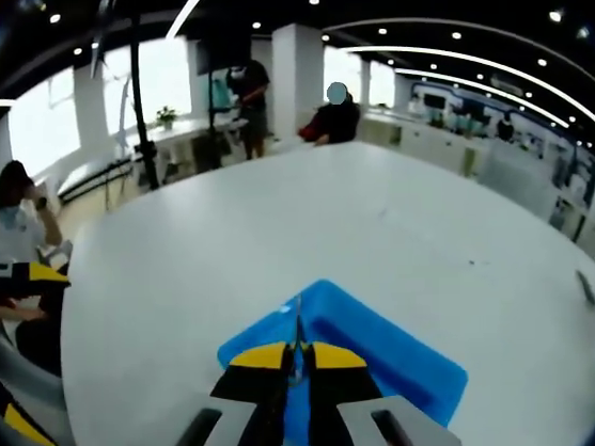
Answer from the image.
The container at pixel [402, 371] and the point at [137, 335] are 28.8 centimetres apart.
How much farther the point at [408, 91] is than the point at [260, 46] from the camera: 125.6 centimetres.
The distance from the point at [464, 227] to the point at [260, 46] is 482.1 centimetres.
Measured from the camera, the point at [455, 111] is 364.2 centimetres away.
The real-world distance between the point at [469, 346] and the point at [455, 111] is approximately 544.6 centimetres.
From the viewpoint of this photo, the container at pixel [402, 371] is 15.9 centimetres away.
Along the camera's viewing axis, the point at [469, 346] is 17.8 centimetres out.
